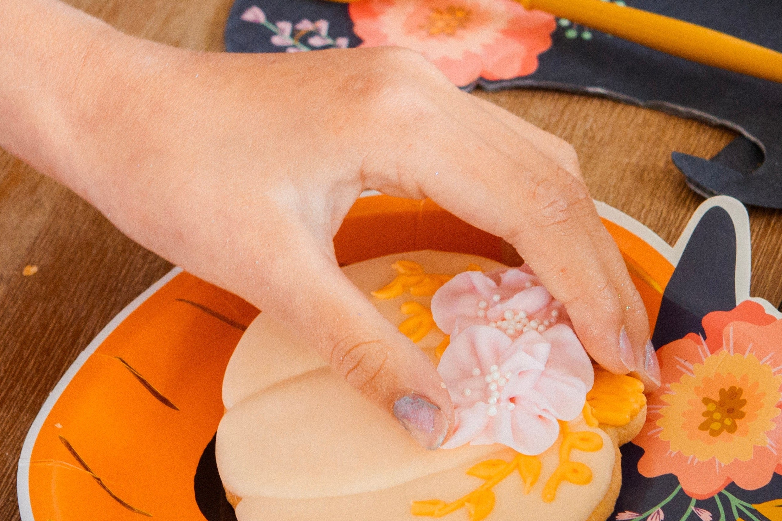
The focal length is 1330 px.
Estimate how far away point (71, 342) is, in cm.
25.2
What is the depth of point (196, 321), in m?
0.244
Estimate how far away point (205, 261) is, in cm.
23.2
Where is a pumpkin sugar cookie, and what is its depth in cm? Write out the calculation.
Pixel: (403, 490)
Opposite edges: (236, 509), (640, 384)
Size in pixels = √((640 - 236)² + (509 - 384)²) = 423 px
Actual size ≈ 7.1 cm
Distance = focal length · actual size / size in pixels = 1330 · 7.1 / 423 = 22.3 cm
